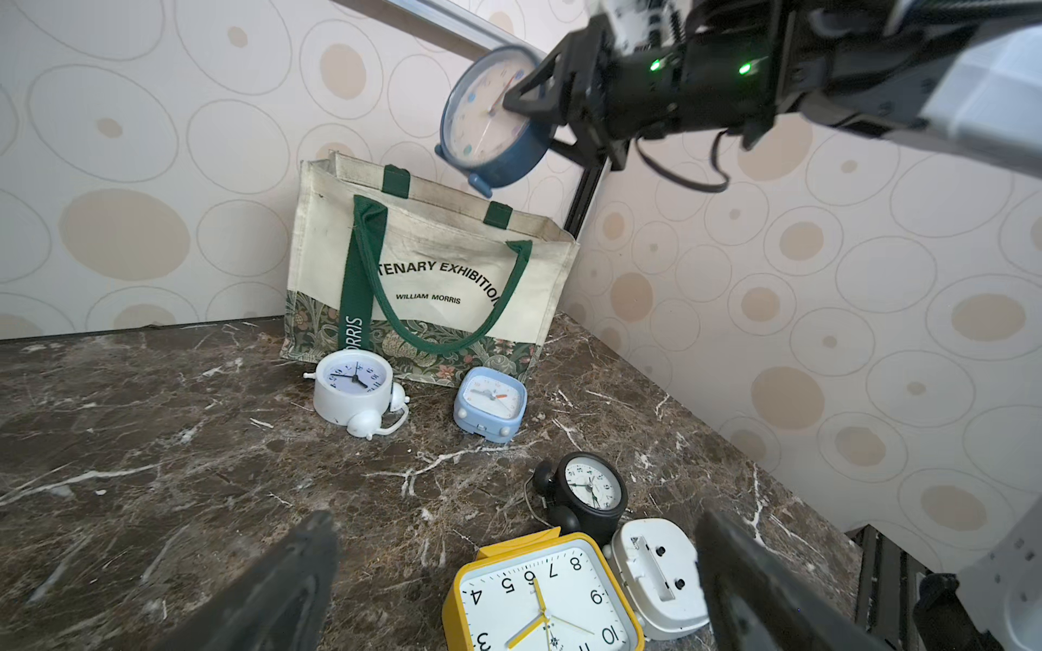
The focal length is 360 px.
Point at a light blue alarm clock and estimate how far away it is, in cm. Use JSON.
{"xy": [490, 405], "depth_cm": 48.1}
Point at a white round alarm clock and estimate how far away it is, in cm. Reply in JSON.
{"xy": [356, 389], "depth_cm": 43.6}
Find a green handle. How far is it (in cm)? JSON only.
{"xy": [370, 211], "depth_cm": 37.6}
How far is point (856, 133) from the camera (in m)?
0.239
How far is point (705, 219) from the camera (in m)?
0.698
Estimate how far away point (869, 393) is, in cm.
55.5
